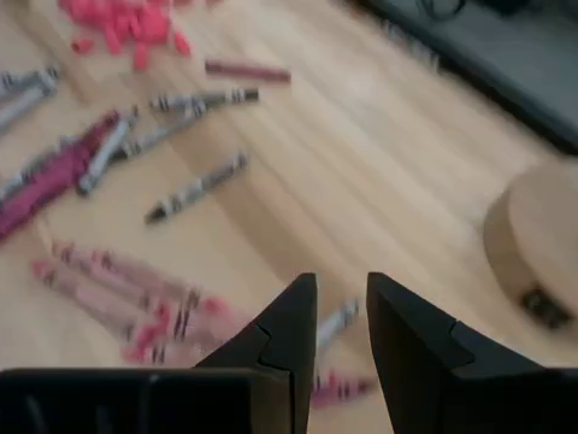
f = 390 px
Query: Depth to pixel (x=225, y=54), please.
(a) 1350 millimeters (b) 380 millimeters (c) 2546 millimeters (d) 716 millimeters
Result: b
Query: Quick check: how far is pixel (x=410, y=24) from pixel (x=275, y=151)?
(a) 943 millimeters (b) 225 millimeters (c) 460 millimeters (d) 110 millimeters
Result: b
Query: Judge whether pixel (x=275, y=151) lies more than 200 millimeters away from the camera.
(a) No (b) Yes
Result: b
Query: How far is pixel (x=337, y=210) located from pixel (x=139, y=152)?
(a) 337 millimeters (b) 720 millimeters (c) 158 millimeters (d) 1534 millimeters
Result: c
